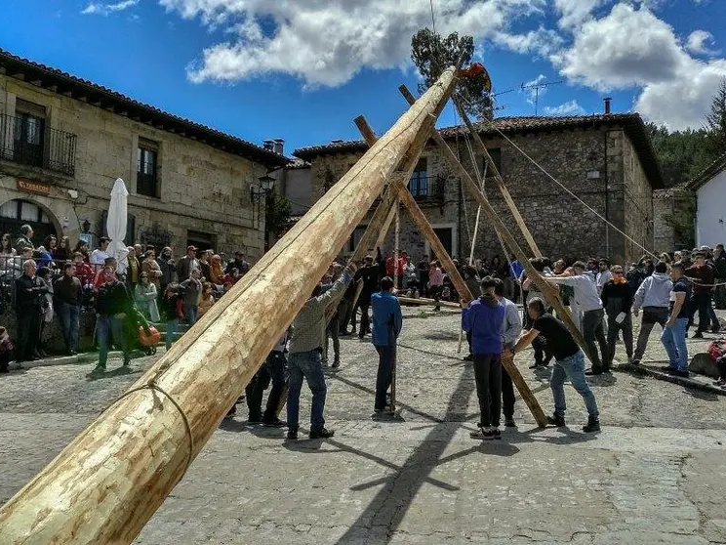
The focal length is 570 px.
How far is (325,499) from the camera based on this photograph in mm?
4326

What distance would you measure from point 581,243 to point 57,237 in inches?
745

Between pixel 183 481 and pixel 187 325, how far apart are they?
7.62 meters

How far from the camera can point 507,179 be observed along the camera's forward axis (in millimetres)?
24536

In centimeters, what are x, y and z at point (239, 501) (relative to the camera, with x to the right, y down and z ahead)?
(-93, 172, 430)

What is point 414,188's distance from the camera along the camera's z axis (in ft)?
86.3

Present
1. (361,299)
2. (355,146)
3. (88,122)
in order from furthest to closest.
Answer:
(355,146)
(88,122)
(361,299)

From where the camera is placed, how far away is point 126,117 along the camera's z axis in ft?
62.1

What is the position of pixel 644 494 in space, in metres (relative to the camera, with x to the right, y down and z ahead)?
(2.14, 1.69, 4.26)

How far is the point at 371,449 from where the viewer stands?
5770mm

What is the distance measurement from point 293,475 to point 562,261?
7.75 metres

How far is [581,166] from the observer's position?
2329cm

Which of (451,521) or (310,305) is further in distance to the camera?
(310,305)

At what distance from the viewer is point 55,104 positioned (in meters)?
17.0

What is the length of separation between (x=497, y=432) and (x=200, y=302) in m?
5.69

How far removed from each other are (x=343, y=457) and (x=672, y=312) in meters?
5.92

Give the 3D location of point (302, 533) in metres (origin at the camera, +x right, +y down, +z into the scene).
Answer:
(-0.39, 1.69, 3.69)

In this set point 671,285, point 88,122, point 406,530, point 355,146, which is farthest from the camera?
point 355,146

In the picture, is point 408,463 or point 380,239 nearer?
point 408,463

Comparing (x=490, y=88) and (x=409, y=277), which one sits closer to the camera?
(x=490, y=88)

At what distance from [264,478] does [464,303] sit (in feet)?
11.3

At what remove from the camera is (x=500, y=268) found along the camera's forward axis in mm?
20354

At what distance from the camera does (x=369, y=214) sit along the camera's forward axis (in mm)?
27173
